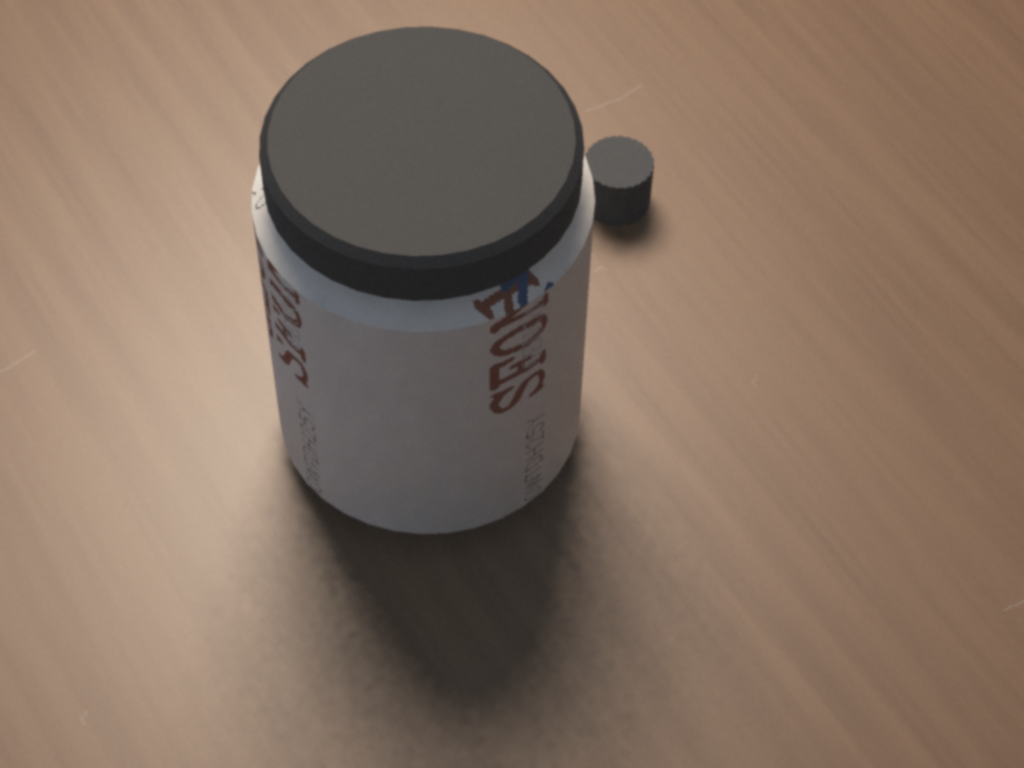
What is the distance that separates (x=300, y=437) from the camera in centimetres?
52.2

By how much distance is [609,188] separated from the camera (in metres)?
0.584

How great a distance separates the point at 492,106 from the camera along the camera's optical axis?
0.473 metres

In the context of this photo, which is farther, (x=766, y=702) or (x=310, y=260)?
(x=766, y=702)

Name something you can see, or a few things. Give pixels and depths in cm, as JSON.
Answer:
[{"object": "jar", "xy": [425, 275], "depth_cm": 45.0}]

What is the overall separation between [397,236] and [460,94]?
0.044 metres

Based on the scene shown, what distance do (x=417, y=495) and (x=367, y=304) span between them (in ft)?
0.231

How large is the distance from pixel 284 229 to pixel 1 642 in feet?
0.442

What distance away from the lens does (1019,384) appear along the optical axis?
567mm

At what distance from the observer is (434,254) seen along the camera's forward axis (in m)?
0.448

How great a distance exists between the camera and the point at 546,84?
18.80 inches

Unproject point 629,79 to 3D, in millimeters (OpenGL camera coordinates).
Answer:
(35, 91, -631)

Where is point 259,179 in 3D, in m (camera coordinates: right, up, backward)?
(-0.058, 0.047, -0.484)

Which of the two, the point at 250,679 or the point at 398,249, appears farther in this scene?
the point at 250,679

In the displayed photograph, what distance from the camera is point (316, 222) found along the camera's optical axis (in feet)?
1.486

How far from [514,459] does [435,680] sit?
2.25 inches

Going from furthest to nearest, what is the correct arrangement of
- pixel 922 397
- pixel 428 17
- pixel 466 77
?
1. pixel 428 17
2. pixel 922 397
3. pixel 466 77

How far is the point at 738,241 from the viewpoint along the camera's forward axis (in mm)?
594
